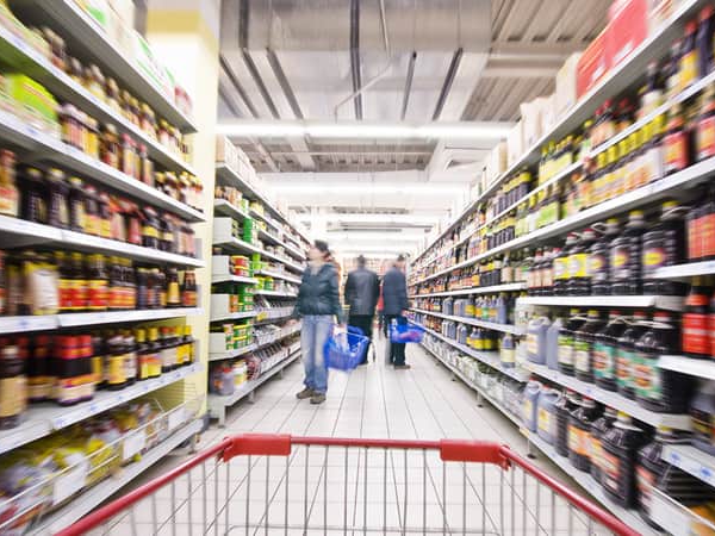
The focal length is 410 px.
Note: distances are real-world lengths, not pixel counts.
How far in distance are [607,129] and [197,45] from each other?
3.24 meters

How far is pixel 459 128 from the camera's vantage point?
5779 mm

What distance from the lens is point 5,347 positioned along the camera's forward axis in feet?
5.30

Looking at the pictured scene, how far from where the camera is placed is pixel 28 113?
5.31ft

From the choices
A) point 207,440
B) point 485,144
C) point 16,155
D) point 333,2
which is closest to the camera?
point 16,155

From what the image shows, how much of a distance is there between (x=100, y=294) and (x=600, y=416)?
2.70 meters

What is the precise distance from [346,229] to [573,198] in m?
15.2

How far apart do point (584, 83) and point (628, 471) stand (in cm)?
211

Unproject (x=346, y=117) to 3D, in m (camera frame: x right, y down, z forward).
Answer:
(-0.18, -2.51, 6.81)

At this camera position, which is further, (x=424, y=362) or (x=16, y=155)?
(x=424, y=362)

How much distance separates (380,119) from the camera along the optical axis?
20.1 feet

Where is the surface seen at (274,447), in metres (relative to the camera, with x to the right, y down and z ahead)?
(-0.24, 0.52, 1.18)

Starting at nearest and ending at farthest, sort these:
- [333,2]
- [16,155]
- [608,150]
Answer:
[16,155] → [608,150] → [333,2]

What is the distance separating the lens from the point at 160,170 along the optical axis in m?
3.04

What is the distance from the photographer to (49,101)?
174cm

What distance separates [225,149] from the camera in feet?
12.5

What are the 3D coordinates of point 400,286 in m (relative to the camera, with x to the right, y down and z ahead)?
(0.74, 0.31, 6.83)

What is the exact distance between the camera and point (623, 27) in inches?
80.5

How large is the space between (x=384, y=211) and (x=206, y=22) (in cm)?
1084

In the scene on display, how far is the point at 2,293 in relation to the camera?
1566 millimetres

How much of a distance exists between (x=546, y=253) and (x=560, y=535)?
5.47 ft

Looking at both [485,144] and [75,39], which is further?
[485,144]

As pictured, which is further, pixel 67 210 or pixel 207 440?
pixel 207 440
